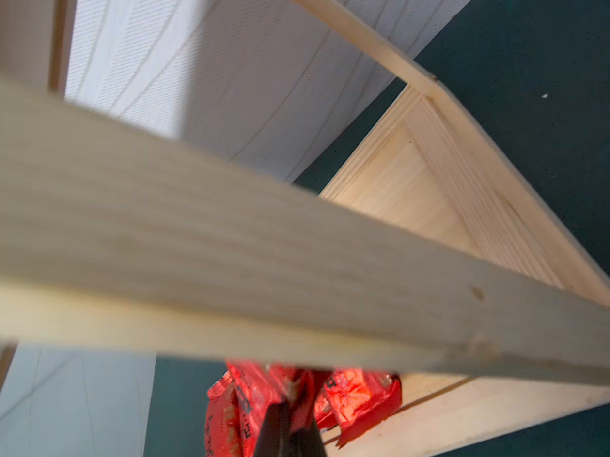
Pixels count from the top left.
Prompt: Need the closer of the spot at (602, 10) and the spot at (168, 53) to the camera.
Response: the spot at (602, 10)

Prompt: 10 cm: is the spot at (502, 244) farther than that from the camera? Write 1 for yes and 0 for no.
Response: 1

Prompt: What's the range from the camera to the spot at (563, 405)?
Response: roughly 12 cm

